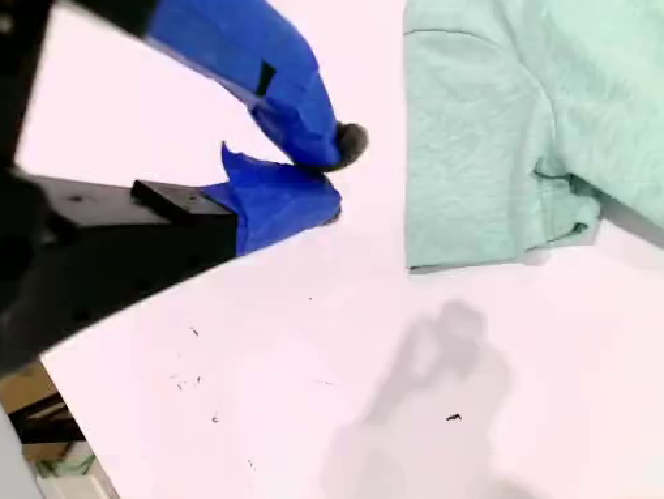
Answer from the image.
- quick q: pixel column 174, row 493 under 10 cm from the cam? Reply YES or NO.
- NO
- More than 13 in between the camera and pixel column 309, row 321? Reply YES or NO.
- NO
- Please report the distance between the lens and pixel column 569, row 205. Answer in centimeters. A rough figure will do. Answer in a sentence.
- The distance between the lens and pixel column 569, row 205 is 14 cm.
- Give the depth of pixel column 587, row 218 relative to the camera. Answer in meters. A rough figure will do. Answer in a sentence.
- The camera sees pixel column 587, row 218 at a depth of 0.13 m.
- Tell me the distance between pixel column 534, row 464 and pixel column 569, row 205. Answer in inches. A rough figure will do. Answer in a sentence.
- Between pixel column 534, row 464 and pixel column 569, row 205, the distance is 3 in.
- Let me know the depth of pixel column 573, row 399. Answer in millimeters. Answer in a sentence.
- From where the picture was taken, pixel column 573, row 399 is about 134 mm away.
